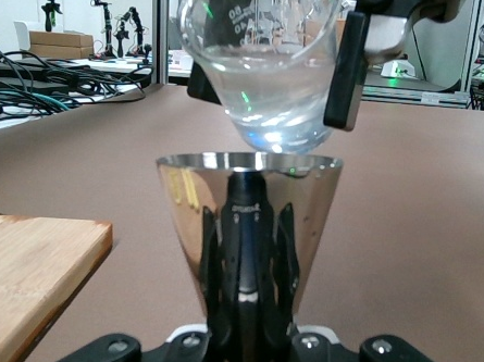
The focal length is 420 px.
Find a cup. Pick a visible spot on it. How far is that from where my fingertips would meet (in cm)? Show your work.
Where the fingertips would meet: pixel (259, 309), depth ≈ 16.4 cm
Cup: pixel (261, 10), depth ≈ 15.0 cm
Forward = object depth - fingertip depth = 15.0 - 16.4 = -1.4 cm
Right of the fingertips ≈ 0.2 cm
Down from the fingertips ≈ -11.2 cm
Straight-line distance = sqrt(forward^2 + right^2 + down^2) = sqrt((-1.4)^2 + 0.2^2 + (-11.2)^2) = 11.3 cm
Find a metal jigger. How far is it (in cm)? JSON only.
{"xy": [249, 211], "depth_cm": 9.8}
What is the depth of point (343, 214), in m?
0.403
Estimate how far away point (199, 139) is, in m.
0.653
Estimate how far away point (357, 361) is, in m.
0.115
